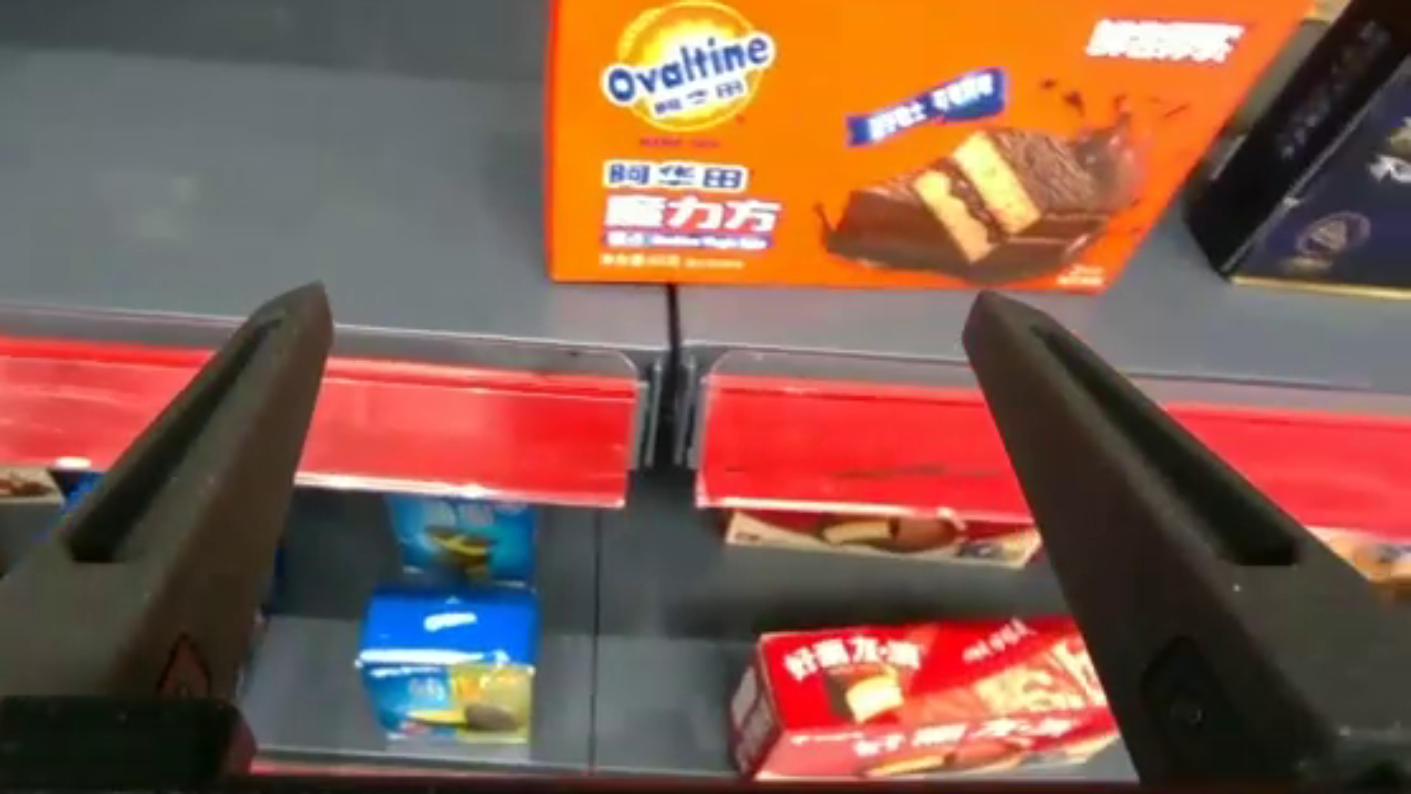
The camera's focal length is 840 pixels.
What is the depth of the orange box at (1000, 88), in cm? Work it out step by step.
Physical size ≈ 17.6 cm
Edges: (546, 79), (1246, 93)
Size in pixels = √((1246 − 546)² + (93 − 79)²) = 700 px
Distance from the camera = focal length × physical size ÷ size in pixels = 840 × 17.6 ÷ 700 = 21.1 cm
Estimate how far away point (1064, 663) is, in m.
0.488
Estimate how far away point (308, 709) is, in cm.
54.3
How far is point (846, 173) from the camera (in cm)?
22.5
